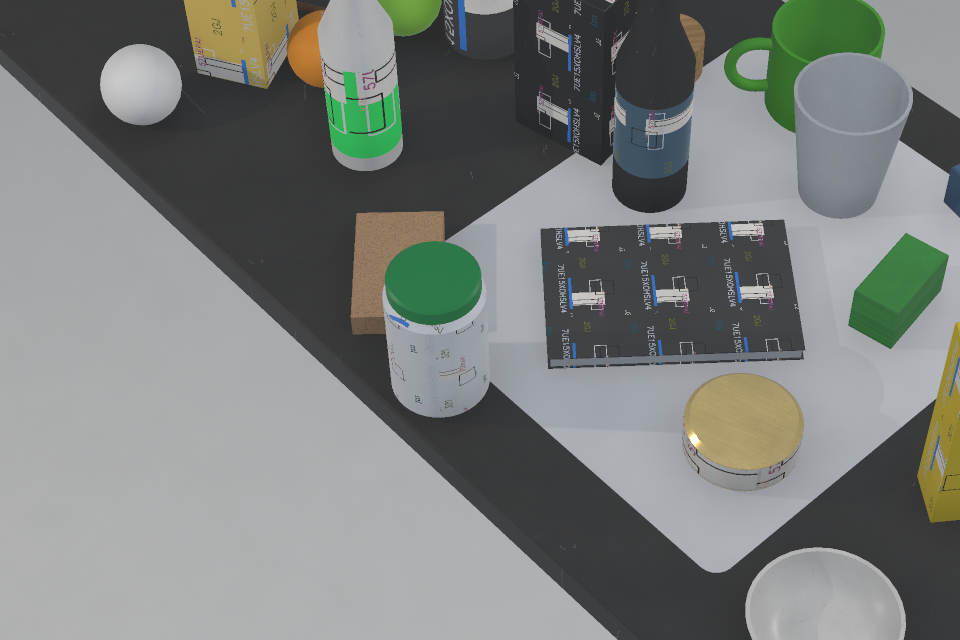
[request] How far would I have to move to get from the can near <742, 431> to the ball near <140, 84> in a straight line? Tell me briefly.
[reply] Around 0.57 m.
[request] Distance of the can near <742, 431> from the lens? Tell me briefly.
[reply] That's 1.38 m.
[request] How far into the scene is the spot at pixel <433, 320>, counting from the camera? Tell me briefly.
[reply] I'd say 1.35 m.
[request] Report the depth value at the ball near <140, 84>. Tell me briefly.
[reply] Depth: 1.59 m.
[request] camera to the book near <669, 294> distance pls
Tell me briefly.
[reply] It's 1.49 m away.
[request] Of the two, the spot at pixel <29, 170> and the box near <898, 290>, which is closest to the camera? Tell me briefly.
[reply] That's the box near <898, 290>.
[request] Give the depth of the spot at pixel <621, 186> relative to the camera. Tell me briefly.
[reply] Roughly 1.56 m.
